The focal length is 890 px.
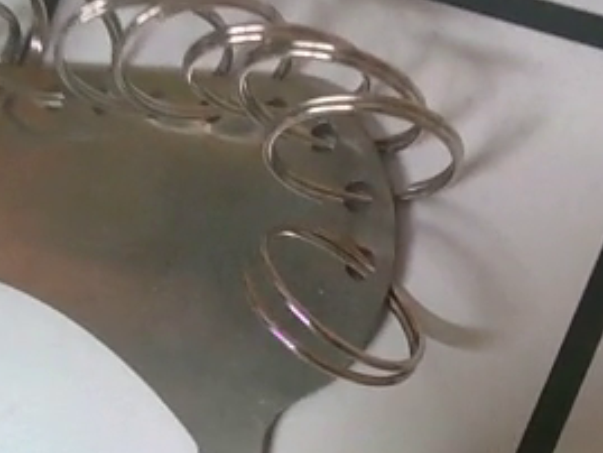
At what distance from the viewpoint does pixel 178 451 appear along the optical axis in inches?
4.78

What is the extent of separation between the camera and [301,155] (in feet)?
0.389

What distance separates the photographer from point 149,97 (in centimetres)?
13.4

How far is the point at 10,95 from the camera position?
0.487 ft

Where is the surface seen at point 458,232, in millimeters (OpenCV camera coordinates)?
(19, 1, 106)

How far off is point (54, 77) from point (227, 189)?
39 mm

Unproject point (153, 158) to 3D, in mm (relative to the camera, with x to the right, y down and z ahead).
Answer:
(-21, -10, 132)

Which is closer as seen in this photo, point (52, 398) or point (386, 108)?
point (386, 108)

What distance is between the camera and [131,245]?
13.1 centimetres

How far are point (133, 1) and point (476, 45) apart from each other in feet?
0.187

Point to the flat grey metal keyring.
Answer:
[48, 265]

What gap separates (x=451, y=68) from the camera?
11.0cm

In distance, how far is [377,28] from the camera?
11.7 centimetres

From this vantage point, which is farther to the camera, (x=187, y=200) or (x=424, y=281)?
(x=187, y=200)

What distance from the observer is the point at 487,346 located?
101mm

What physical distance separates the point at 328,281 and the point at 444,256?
16 millimetres

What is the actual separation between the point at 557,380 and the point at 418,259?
0.074 ft

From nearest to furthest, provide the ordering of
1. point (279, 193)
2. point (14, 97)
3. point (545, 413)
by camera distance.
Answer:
point (545, 413), point (279, 193), point (14, 97)
